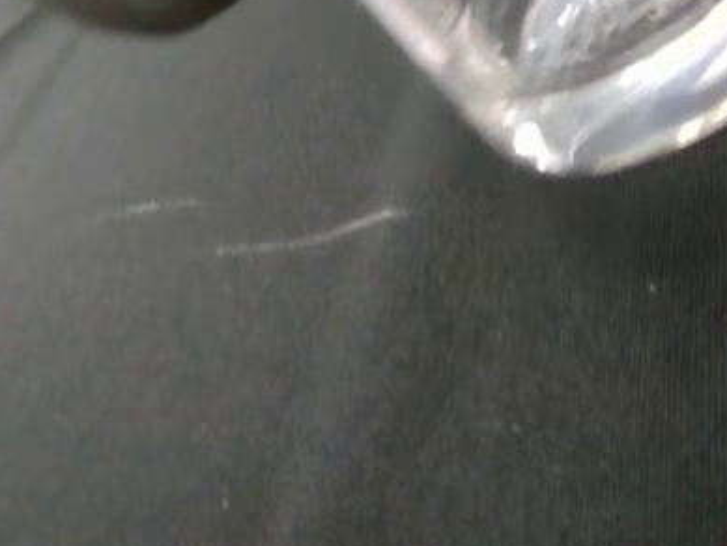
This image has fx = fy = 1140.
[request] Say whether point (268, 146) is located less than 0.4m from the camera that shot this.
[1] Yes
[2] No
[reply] 1
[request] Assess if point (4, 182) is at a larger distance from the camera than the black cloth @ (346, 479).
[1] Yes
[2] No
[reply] 1
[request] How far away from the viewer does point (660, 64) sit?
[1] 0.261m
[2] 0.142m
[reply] 2
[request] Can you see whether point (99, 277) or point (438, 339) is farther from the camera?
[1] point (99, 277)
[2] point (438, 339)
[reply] 1
